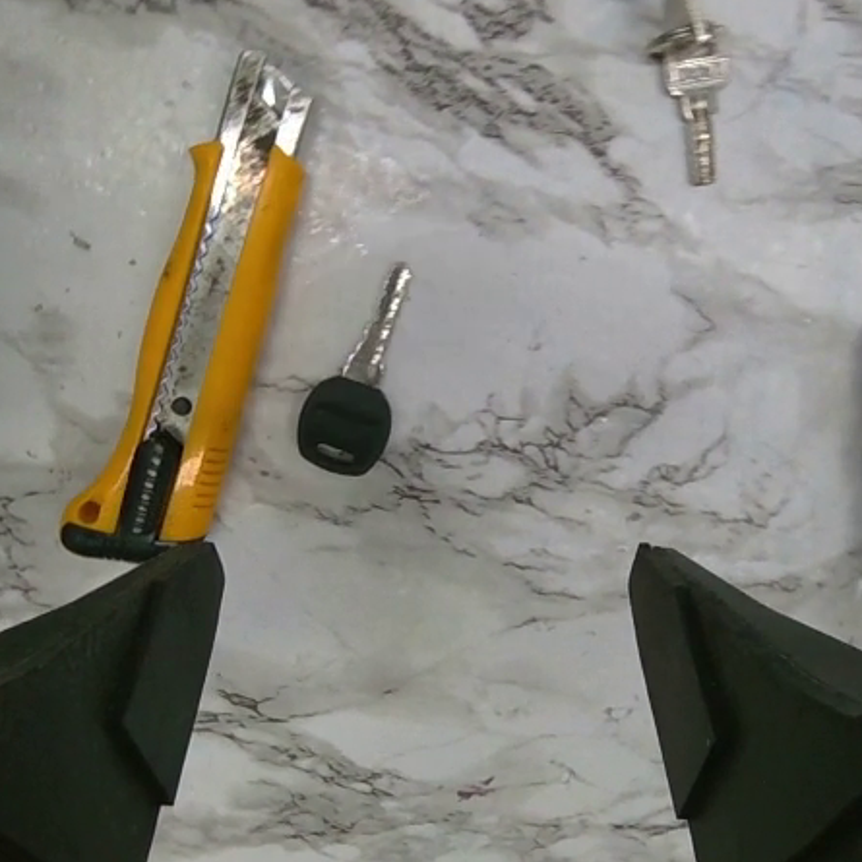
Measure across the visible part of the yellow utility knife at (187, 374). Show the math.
True span: about 13.8 cm
Endpoints: (123, 559), (290, 81)
Apparent span = sqrt((290 - 123)^2 + (559 - 81)^2) = 506 px
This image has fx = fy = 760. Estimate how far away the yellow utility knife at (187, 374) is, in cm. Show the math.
Distance = focal length * true span / apparent span = 760 * 13.8 / 506 = 20.7 cm
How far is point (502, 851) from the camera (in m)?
0.279
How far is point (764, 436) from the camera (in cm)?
24.2
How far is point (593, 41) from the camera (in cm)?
20.5
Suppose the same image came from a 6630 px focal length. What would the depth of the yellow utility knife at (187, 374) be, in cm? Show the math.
Distance = focal length * true span / apparent span = 6630 * 13.8 / 506 = 180.8 cm
